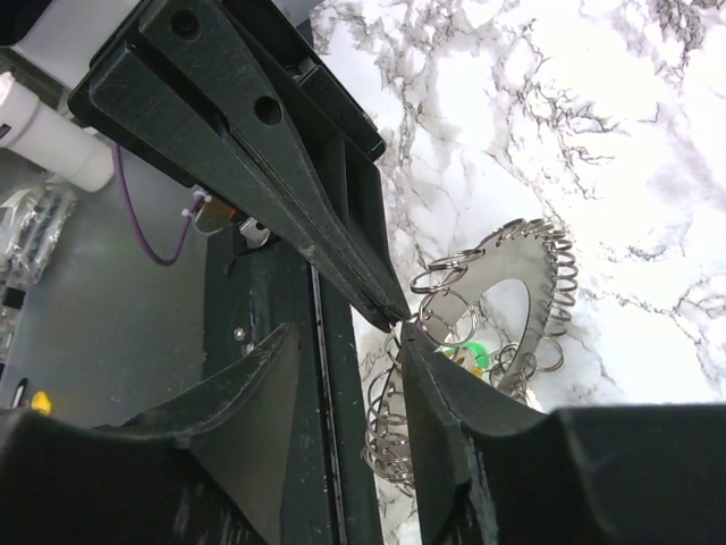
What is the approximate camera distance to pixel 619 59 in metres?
0.332

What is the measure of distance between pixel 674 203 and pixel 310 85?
0.239 meters

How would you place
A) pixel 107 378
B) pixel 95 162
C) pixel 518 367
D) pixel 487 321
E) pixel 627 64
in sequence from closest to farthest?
pixel 518 367 → pixel 487 321 → pixel 627 64 → pixel 107 378 → pixel 95 162

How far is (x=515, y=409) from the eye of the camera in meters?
0.077

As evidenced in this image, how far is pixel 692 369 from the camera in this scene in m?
0.235

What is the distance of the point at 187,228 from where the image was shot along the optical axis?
1.712 feet

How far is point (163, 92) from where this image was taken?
0.133m

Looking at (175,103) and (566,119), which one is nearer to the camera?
(175,103)

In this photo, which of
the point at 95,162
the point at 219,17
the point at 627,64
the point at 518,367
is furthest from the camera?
the point at 95,162

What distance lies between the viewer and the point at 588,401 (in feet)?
0.830

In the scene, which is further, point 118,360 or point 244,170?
point 118,360

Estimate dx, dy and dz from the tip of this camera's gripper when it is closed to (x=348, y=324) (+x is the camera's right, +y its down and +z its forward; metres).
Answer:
(-0.008, 0.020, 0.210)

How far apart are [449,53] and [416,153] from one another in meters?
0.116

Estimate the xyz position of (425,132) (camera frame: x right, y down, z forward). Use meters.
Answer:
(0.054, -0.128, 0.400)

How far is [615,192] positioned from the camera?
0.293m

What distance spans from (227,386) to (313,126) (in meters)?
0.114

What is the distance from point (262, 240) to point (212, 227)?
9.3cm

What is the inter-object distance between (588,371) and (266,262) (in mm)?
293

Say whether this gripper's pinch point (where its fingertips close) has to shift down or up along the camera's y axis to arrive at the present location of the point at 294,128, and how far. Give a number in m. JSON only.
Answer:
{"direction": "up", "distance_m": 0.068}

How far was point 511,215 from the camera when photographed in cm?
32.5

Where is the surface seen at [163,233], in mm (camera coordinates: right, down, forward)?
(-248, -51, 544)

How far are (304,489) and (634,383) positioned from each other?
0.228 meters

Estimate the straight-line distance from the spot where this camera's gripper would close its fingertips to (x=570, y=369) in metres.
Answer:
0.176

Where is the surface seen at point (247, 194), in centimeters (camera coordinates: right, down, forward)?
(-3.9, -2.6, 14.7)

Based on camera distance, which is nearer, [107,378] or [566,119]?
[566,119]

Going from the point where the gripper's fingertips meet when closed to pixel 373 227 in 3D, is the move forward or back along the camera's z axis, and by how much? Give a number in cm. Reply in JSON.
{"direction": "forward", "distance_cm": 2.8}

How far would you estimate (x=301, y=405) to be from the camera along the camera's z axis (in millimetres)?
349
